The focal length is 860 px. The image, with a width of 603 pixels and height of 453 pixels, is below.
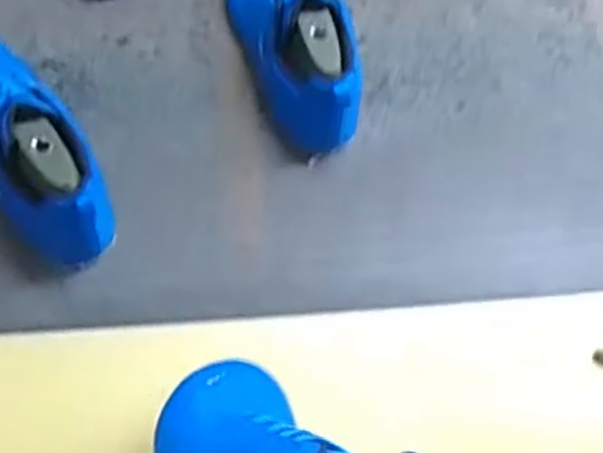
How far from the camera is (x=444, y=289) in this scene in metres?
0.68

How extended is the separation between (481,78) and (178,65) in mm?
278

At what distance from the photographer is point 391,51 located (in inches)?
31.69

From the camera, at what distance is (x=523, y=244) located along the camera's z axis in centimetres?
68.3

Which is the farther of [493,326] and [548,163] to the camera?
[548,163]

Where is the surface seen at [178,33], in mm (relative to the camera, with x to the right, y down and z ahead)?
(-118, -184, 816)

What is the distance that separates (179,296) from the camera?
669 millimetres

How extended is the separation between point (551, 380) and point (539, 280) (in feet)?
0.40

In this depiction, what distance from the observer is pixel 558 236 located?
0.68m

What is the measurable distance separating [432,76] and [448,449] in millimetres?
362

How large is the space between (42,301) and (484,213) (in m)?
0.36

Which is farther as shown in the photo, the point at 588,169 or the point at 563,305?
the point at 588,169

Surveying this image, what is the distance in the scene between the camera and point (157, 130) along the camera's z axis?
0.73 m

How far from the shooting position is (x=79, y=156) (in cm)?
64.5

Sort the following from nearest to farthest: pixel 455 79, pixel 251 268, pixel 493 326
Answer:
pixel 493 326
pixel 251 268
pixel 455 79

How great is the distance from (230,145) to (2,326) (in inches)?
9.45

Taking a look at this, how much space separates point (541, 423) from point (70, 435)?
0.33 meters

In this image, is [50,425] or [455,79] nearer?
[50,425]

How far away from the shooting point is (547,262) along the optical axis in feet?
2.21

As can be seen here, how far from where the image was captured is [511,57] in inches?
31.55

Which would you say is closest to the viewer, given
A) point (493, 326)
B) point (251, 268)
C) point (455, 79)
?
point (493, 326)

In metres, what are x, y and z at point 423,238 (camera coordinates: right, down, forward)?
(0.098, 0.010, 0.697)

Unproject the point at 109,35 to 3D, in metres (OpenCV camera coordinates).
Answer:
(-0.183, -0.182, 0.812)
